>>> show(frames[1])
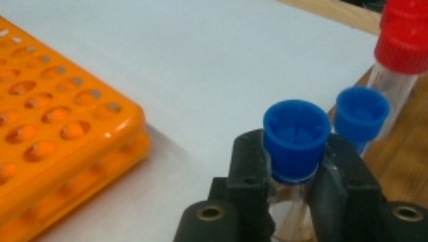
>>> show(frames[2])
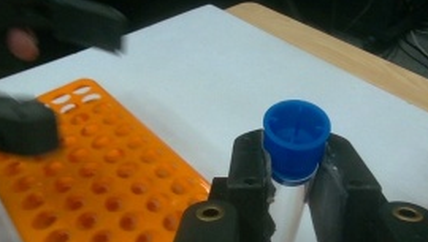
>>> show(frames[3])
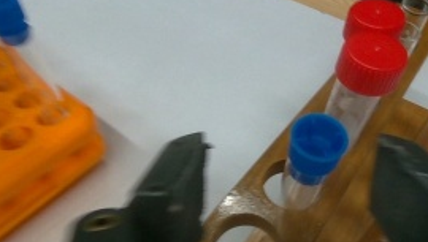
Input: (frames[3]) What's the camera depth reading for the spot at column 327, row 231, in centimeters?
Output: Approx. 18.3 centimeters.
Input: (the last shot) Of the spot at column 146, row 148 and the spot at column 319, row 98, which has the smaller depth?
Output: The spot at column 319, row 98.
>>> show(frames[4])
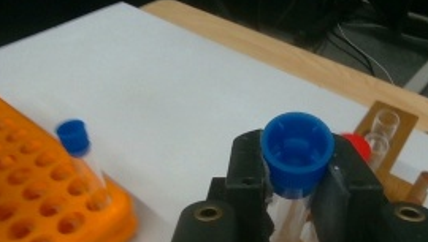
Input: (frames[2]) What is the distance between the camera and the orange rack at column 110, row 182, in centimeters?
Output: Approx. 28.2 centimeters.
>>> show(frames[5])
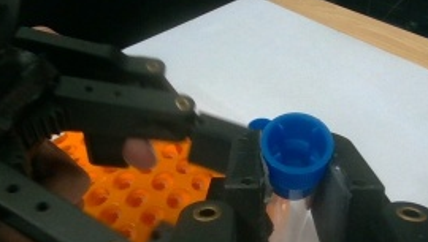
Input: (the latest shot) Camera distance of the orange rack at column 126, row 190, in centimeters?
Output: Approx. 26.7 centimeters.
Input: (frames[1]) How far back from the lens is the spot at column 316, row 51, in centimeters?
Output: Approx. 35.1 centimeters.
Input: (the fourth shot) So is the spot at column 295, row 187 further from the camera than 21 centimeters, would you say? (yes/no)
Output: No.
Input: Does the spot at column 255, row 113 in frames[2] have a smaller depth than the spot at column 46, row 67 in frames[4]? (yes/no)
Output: Yes.
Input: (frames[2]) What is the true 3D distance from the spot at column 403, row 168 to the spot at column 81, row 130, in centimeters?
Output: Approx. 31.0 centimeters.
